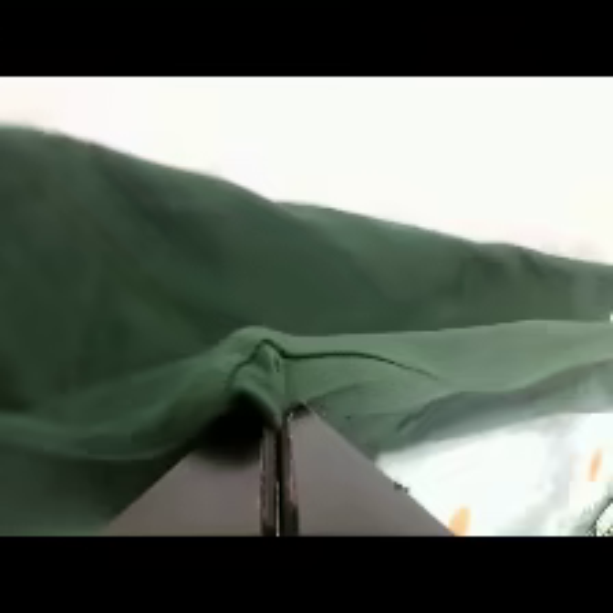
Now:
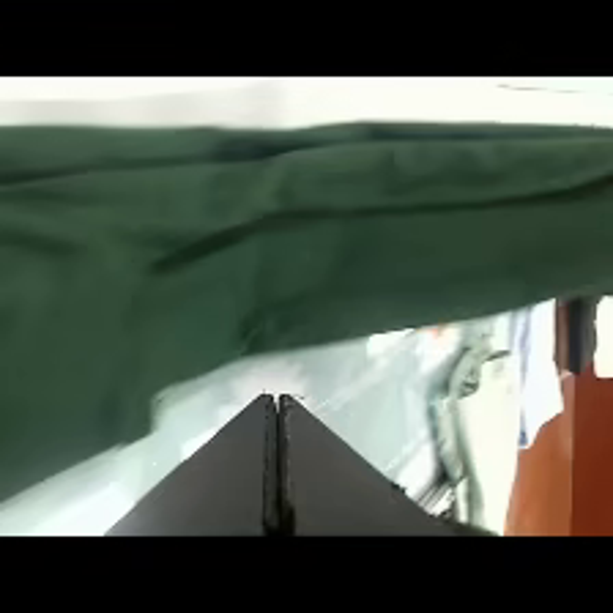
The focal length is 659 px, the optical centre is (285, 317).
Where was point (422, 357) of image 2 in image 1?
[585, 497]
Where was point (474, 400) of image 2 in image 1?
out of view
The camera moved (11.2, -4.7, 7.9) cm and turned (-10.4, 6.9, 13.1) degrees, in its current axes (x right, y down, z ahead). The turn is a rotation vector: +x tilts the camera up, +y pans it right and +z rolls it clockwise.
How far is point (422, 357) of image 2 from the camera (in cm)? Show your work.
In image 1: (585, 497)
Lens distortion: small
Without the rotation = (585, 497) rotated by (10.4, -6.9, -13.1) degrees = (506, 311)
Shift in x = 506 - 422 = 84 px
Pixels from centre = 506 - 285 = 221 px
Depth = (focal length × move right - pixels from centre × move ahead) / shift = (659 × 11.2 - 221 × 7.9) / 84 = (7380.8 - 1745.9) / 84 = 5634.9 / 84 = 67.1 cm
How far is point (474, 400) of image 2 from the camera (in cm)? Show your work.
In image 1: out of view, so can't triangulate
Depth ≈ 75.9 cm
